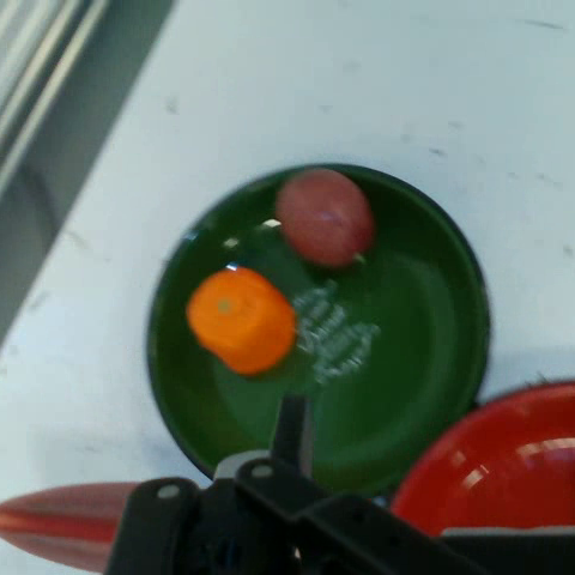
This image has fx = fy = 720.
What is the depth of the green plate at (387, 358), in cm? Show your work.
Real size ≈ 22.1 cm
Opposite edges: (153, 301), (487, 348)
Size in pixels = √((487 - 153)² + (348 - 301)²) = 337 px
Depth = focal length · real size / size in pixels = 720 · 22.1 / 337 = 47.2 cm
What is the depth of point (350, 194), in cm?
45.5
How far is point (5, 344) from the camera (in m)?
0.532
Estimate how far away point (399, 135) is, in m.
0.522
